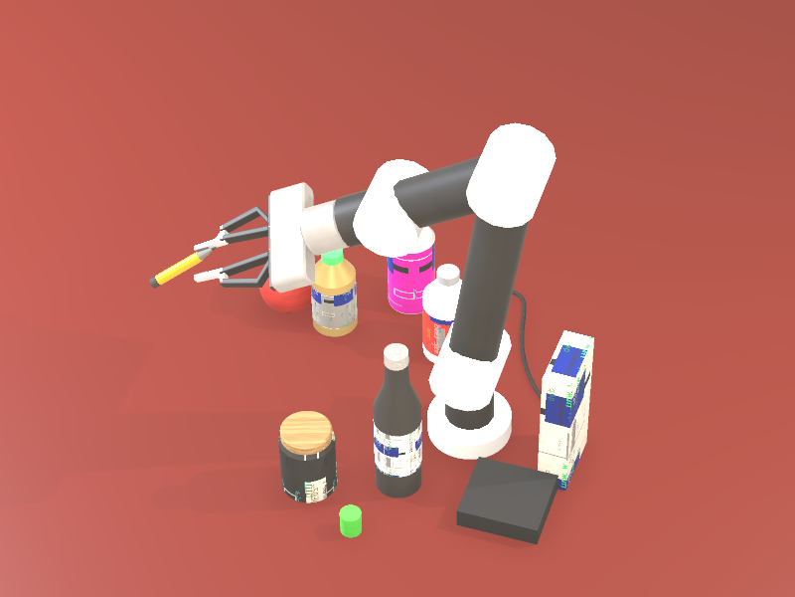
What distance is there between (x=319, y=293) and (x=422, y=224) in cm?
33.3

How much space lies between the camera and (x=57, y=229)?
2954mm

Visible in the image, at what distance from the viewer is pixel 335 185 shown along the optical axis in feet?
9.90

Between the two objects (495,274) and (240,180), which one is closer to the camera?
(495,274)

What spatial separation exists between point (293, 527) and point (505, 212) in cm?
51.0

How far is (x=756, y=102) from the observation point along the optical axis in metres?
3.15

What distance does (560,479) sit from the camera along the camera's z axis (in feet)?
8.39

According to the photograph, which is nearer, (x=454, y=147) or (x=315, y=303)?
(x=315, y=303)

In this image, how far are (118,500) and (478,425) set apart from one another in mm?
469

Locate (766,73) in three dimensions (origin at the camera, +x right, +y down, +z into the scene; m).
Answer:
(0.587, -0.358, 3.208)

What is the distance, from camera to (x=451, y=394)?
8.352 ft

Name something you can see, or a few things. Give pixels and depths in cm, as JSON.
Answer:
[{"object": "box", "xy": [507, 499], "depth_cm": 252.2}, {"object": "bottle", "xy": [334, 296], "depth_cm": 272.9}]

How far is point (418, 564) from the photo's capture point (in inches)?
97.82

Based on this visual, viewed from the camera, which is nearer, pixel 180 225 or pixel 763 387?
pixel 763 387

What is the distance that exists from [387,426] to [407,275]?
0.34m

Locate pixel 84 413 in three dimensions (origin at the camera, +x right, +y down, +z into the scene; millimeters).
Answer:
(-415, 152, 2681)

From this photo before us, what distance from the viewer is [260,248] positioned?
2.92 metres

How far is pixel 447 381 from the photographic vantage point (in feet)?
8.31
